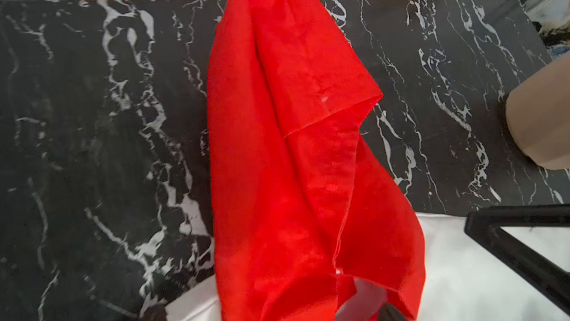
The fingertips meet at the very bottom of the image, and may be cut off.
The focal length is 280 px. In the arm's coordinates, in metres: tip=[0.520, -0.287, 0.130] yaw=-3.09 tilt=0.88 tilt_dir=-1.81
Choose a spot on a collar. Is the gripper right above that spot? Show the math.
Collar: pixel (255, 294)
Spot straight below the gripper: (231, 300)
Gap right in the image ≈ 0.016 m
Gap up in the image ≈ 0.003 m
Image right, in the arm's axes = (cos(yaw), sin(yaw)) = (cos(-3.09), sin(-3.09)) = (-0.999, -0.052)
Image up, in the arm's axes = (-sin(yaw), cos(yaw)) = (0.052, -0.999)
Move = gap right · image right + gap up · image up = 0.016 · (-0.999, -0.052) + 0.003 · (0.052, -0.999) = (-0.016, -0.004) m
Goal = tip + move = (0.520, -0.287) + (-0.016, -0.004) = (0.504, -0.291) m
Distance to move = √((-0.016)² + (-0.004)²) = 0.016 m
Lined up (within 0.02 m)? 0.016 < 0.02, so yes
